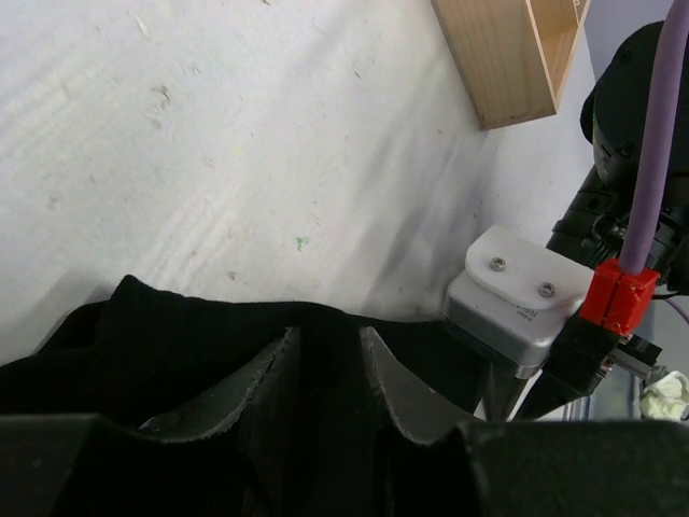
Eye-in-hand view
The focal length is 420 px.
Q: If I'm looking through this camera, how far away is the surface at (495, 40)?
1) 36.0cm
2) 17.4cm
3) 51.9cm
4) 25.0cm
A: 4) 25.0cm
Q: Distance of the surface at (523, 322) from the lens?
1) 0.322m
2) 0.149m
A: 2) 0.149m
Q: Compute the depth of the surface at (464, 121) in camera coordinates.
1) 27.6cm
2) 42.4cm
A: 1) 27.6cm
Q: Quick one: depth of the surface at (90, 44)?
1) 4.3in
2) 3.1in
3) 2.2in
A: 1) 4.3in
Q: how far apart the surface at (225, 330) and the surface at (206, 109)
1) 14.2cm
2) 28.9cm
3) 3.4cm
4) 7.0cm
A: 4) 7.0cm
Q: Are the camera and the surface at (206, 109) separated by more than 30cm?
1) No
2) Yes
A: 1) No
